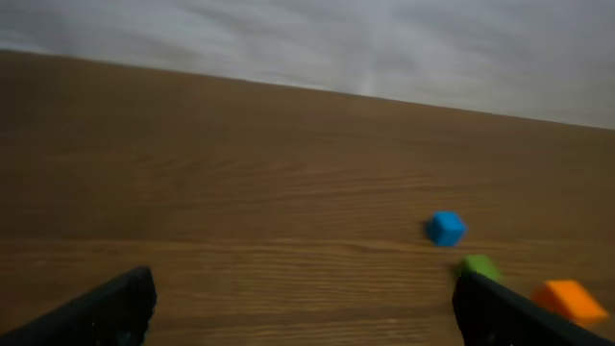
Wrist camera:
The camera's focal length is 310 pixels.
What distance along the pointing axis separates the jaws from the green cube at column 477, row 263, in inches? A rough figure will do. 6 inches.
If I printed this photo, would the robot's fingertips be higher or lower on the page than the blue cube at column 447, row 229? Lower.
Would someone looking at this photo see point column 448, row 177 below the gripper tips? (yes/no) No.
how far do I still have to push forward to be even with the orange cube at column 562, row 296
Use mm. 94 millimeters.
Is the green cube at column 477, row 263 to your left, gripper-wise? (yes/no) No.
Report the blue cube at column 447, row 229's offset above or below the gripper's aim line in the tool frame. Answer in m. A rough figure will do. 0.12 meters down.
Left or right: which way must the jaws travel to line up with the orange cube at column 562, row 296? Right.
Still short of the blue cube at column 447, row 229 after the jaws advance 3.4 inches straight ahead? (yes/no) Yes.
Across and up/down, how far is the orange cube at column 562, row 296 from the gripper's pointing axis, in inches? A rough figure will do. 7 inches to the right, then 4 inches down.
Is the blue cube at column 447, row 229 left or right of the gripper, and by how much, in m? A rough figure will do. 0.14 meters to the right.
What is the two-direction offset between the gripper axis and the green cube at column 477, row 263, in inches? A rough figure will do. 6 inches to the right, then 5 inches down.
